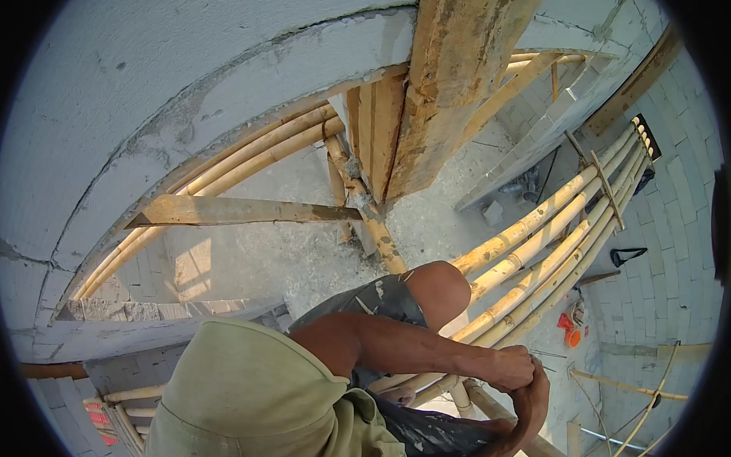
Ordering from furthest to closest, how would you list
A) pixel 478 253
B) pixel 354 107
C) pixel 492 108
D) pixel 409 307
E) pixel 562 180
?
pixel 562 180
pixel 478 253
pixel 492 108
pixel 354 107
pixel 409 307

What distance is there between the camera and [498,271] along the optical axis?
26.50 inches

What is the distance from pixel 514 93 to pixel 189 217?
0.822 m

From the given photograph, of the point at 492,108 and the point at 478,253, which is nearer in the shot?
the point at 492,108

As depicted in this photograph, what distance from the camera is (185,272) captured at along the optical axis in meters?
2.274

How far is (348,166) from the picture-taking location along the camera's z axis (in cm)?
76.8

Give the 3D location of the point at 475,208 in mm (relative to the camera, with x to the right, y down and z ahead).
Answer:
(1176, -211, 2385)

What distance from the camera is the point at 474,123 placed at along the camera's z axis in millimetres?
628

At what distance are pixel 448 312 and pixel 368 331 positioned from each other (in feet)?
0.434

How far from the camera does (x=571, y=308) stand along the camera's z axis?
197.0 cm

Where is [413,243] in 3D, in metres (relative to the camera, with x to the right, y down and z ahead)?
(0.476, 0.147, 2.341)

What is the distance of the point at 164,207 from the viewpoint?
0.299m

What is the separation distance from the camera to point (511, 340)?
2.068 ft

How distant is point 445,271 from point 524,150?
1.260 meters

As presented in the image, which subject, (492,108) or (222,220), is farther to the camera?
(492,108)

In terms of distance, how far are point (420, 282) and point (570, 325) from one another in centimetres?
314.2

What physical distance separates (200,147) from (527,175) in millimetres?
3217

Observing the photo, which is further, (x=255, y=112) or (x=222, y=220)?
(x=222, y=220)

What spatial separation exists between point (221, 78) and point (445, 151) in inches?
20.09

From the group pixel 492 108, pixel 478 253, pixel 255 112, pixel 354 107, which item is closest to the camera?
pixel 255 112

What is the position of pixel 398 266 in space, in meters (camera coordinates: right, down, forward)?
(0.101, 0.115, 0.729)

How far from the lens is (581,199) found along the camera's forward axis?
2.351ft

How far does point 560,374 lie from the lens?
1798 millimetres
